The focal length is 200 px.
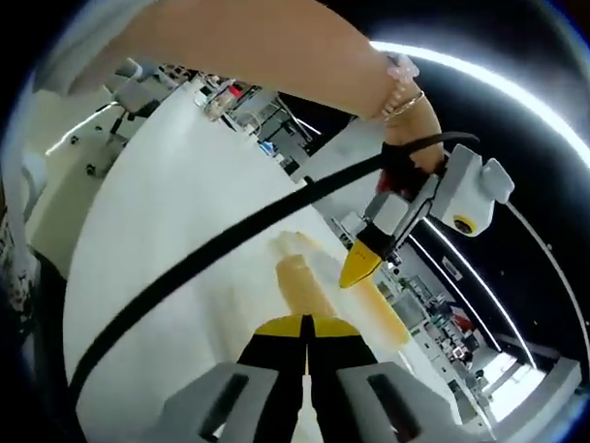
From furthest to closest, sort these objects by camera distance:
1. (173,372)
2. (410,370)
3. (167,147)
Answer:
(410,370) → (167,147) → (173,372)

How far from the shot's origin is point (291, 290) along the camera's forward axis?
0.521ft

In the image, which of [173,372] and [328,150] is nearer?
[173,372]

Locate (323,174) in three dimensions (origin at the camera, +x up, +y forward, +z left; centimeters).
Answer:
(80.5, 344.7, -48.0)

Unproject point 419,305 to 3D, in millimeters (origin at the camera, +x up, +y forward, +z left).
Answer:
(-917, 1782, -1348)

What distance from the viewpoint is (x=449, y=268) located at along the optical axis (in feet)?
12.873

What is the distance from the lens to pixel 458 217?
14.9 cm

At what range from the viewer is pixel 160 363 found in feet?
0.258

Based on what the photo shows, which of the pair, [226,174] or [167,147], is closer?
[167,147]

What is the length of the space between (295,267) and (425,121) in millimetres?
179

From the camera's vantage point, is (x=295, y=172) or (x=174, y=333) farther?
(x=295, y=172)

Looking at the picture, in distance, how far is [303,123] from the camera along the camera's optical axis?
4640mm

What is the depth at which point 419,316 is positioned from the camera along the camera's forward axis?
173.4 centimetres

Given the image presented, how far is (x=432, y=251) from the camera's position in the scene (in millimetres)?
4247

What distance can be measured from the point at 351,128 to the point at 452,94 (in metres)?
2.235

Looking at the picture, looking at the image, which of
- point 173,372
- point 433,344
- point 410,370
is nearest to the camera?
point 173,372

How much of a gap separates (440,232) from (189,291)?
4.939 m

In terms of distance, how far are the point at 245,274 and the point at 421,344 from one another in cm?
248.5

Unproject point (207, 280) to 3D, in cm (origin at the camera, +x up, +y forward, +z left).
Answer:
(-5.4, 17.2, 8.2)

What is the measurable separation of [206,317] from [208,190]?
22.5 centimetres

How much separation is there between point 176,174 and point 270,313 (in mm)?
229

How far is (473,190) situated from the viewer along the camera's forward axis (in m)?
0.127

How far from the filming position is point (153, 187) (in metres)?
0.191
